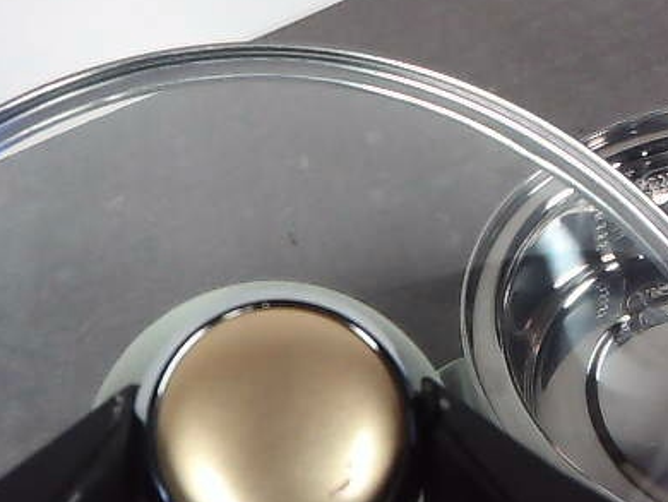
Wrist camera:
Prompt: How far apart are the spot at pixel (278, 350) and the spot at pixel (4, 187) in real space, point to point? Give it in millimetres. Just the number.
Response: 783

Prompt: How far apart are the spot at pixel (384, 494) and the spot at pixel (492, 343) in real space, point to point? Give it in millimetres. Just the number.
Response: 274

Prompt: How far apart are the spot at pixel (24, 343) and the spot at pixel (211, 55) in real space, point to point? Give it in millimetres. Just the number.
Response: 572

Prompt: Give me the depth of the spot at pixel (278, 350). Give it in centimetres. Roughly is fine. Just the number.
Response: 11

